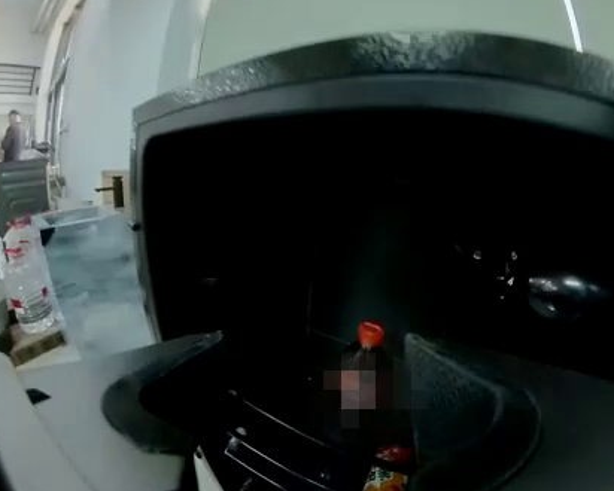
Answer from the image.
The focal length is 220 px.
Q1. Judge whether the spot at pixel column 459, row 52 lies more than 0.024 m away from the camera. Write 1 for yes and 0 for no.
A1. 1

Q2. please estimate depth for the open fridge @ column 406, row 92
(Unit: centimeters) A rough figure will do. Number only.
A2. 7

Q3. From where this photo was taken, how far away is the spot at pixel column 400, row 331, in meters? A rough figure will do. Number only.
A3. 0.40

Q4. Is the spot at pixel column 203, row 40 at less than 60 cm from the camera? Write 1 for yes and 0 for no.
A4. 0

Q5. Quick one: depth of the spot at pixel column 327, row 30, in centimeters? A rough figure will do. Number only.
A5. 68

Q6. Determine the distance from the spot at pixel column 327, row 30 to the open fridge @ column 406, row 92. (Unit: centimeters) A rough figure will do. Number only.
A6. 101

